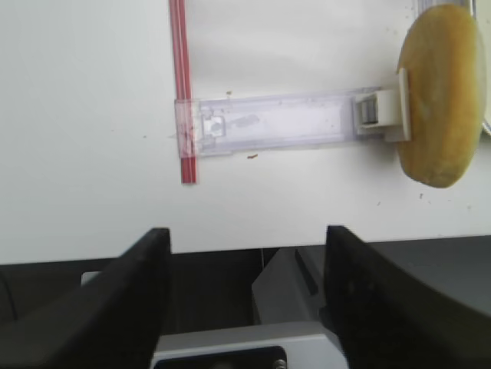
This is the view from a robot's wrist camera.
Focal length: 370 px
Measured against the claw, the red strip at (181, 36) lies left.
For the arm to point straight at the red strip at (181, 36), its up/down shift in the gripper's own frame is 59 millimetres up.
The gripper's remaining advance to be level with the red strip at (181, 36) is 168 millimetres.
